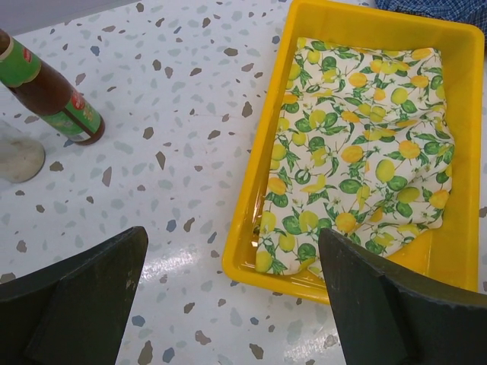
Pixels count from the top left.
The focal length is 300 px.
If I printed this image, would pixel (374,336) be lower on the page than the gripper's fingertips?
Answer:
Yes.
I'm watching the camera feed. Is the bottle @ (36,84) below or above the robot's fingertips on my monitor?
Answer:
Above.
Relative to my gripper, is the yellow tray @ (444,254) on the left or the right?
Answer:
Right.
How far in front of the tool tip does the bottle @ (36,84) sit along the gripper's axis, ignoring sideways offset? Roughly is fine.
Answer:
0.19 metres.
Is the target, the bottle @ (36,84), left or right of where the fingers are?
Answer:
Left.
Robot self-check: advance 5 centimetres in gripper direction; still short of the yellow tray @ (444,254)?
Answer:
Yes.
